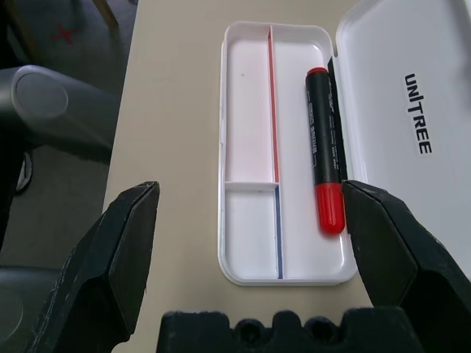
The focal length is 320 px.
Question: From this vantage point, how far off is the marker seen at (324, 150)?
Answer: 21.9 centimeters

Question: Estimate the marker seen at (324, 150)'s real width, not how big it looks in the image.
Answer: 1.7 centimeters

